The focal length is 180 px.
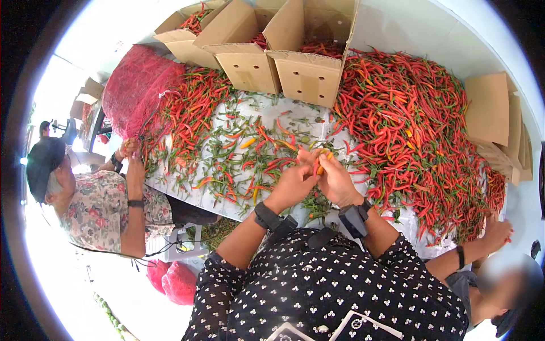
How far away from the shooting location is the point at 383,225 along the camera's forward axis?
315mm

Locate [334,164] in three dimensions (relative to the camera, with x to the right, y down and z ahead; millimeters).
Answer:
(96, -32, 349)

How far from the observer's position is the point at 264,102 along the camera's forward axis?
0.51 m

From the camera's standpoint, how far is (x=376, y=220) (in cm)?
32.2

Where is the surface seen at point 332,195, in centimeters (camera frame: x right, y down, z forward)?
(9.2, 3.2, 35.4)

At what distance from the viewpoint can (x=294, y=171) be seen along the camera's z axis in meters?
0.34

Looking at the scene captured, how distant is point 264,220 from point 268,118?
0.32 metres

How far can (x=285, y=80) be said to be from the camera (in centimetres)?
39.0

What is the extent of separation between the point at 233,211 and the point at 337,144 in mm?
356

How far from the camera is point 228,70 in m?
0.40

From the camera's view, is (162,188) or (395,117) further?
(162,188)

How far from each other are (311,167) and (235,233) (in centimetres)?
21.0

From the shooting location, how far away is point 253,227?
0.32 m

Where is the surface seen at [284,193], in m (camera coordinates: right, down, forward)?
(-0.006, 0.025, 0.332)

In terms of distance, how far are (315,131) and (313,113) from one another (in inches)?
2.37

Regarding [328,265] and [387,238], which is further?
[387,238]

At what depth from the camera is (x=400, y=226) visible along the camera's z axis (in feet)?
1.44

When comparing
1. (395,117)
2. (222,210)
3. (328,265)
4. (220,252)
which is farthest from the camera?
(222,210)

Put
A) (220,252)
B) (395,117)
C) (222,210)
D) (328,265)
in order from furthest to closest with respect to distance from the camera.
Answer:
(222,210) → (395,117) → (220,252) → (328,265)

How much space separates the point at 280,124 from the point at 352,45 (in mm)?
446

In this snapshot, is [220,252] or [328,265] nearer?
[328,265]

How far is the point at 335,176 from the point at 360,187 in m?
0.18

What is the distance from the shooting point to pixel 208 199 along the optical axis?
49.7 cm
